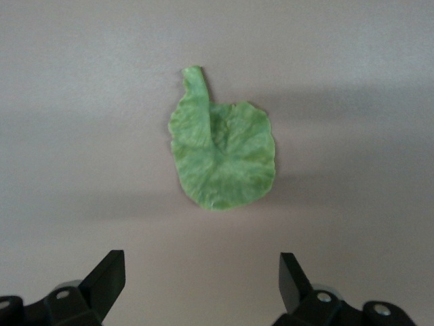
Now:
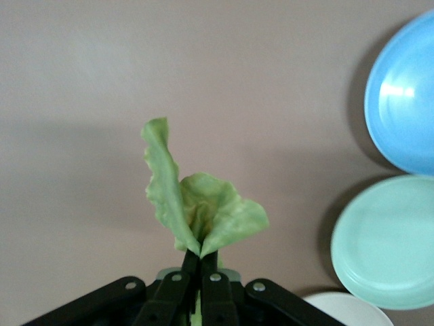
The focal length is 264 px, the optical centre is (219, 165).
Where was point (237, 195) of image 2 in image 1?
moved
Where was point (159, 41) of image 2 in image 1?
[375, 101]
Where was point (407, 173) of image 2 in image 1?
out of view
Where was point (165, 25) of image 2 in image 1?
[383, 80]
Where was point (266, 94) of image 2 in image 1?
out of view
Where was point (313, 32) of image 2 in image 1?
out of view
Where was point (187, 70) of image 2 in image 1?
[410, 133]
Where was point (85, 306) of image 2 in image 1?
on the gripper
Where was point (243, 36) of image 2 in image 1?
out of view
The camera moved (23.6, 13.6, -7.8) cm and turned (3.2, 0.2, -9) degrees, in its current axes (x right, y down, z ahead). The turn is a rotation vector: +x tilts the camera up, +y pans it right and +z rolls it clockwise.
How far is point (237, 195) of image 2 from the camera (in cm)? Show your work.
Same point in image 1: it moved, so can't triangulate
Depth by eye ~ 15.6 cm
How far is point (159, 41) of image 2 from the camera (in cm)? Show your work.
Same point in image 1: (375, 101)
Lens distortion: small
Without the rotation = (375, 101) rotated by (-3.2, -0.2, 9) degrees = (379, 141)
Shift in x = 379 - 159 = 220 px
Pixels from centre = 379 - 219 = 160 px
Depth = (focal length * move right - pixels from centre * move ahead) / shift = (264 * 23.6 - 160 * (-7.8)) / 220 = (6230.4 - (-1248)) / 220 = 7478.4 / 220 = 34.0 cm
